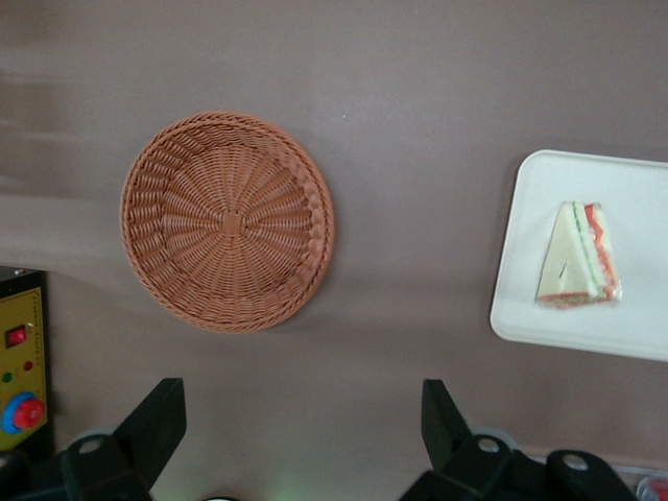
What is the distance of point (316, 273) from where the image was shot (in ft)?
1.753

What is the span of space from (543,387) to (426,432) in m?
0.546

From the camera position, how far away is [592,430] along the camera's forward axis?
599mm

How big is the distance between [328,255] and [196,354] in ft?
0.912

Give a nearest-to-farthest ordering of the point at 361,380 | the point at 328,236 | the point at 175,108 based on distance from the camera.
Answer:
the point at 328,236 < the point at 175,108 < the point at 361,380

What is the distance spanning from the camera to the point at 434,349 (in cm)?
59.6

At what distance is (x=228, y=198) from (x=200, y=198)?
40mm

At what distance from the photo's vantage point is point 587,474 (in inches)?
3.59

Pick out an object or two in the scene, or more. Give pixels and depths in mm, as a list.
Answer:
- sandwich (581, 258): 486 mm
- tray (524, 280): 565 mm
- basket (227, 221): 571 mm

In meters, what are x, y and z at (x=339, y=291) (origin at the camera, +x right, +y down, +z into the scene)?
(0.004, 0.052, 0.591)

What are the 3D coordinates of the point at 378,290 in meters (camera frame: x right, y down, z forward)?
(0.060, 0.050, 0.586)

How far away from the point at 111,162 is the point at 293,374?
1.354 ft

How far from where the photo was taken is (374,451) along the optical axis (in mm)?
634

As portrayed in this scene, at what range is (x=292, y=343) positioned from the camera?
24.08 inches

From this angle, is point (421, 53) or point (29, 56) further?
point (29, 56)

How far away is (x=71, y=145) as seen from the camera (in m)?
0.584

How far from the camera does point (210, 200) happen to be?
567mm

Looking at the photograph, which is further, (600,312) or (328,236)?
(600,312)
